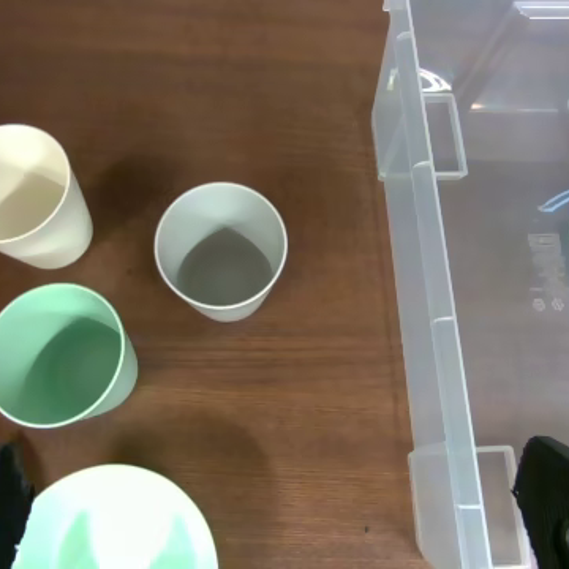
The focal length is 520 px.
For the slowest grab of the white cup @ column 11, row 198, should the gripper parked at the right or left edge of the picture be used?
Answer: right
Which half of the photo could you skip when looking for the white cup @ column 11, row 198, right or left?
Answer: right
A caption banner slides in from one edge of the photo. From which edge, top or bottom, must it come to cover the mint green plastic cup @ column 57, row 348 before the white cup @ column 11, row 198?
Answer: bottom
Should a hand pushing the mint green plastic cup @ column 57, row 348 toward the gripper rest on its right side, camera's view?
Answer: no
Dragging the mint green plastic cup @ column 57, row 348 to the right in the image: away from the centre or toward the centre?
Answer: toward the centre
